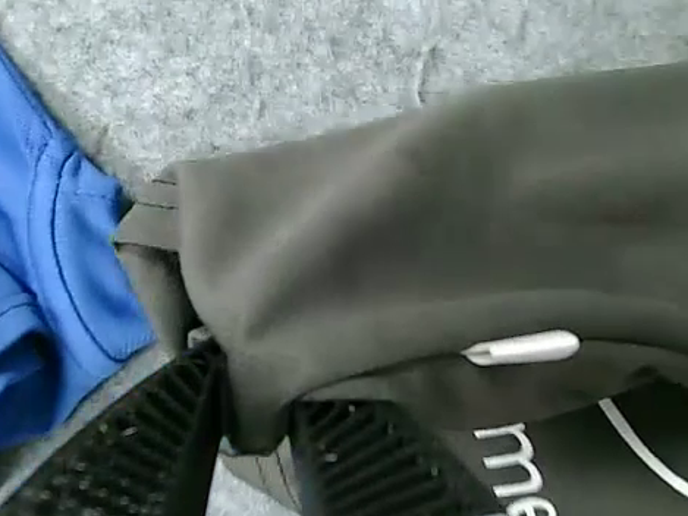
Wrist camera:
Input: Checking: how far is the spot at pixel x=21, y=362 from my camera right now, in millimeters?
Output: I'd estimate 163 millimeters.
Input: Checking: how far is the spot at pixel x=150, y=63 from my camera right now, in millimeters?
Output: I'd estimate 201 millimeters.
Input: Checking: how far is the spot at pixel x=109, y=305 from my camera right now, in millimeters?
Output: I'd estimate 174 millimeters.
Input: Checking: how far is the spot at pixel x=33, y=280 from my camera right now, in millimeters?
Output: I'd estimate 175 millimeters.
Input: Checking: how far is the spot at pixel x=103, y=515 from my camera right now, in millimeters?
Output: I'd estimate 82 millimeters.
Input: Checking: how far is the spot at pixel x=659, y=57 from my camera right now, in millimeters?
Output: I'd estimate 196 millimeters.
